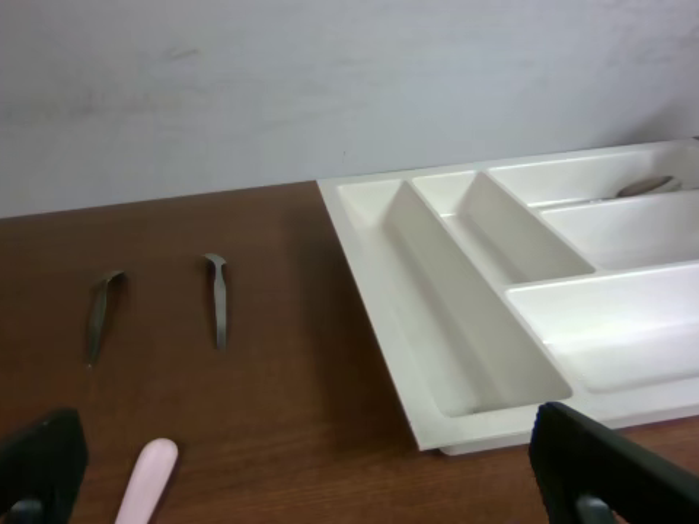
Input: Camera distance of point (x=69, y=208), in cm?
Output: 57
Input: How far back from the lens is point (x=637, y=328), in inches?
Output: 14
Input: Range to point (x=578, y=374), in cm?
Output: 33
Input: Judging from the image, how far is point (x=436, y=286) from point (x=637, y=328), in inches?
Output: 6
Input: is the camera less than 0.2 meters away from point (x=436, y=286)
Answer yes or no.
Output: no
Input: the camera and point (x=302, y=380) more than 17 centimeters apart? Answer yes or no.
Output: yes
